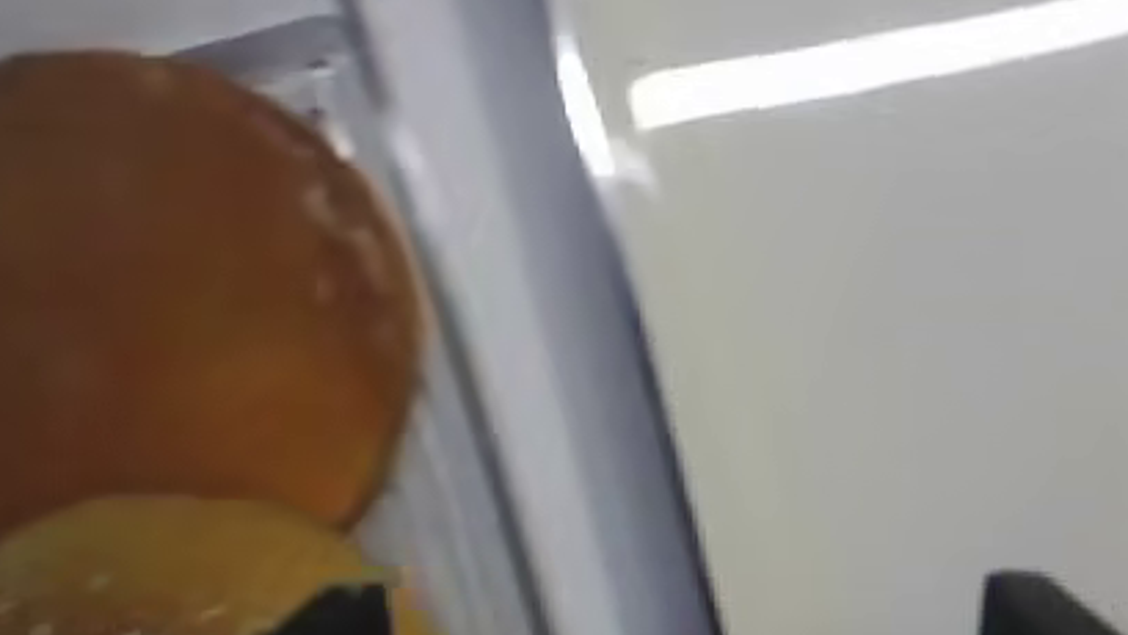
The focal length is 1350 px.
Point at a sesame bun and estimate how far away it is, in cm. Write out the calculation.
Location: (122, 282)
Opposite edges: (102, 53), (148, 492)
Span in the image = √((148 − 102)² + (492 − 53)²) = 441 px
Actual span ≈ 7.1 cm
Depth = focal length × actual span ÷ span in the image = 1350 × 7.1 ÷ 441 = 21.7 cm
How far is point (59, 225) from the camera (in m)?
0.22
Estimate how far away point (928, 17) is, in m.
0.24
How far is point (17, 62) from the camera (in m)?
0.22
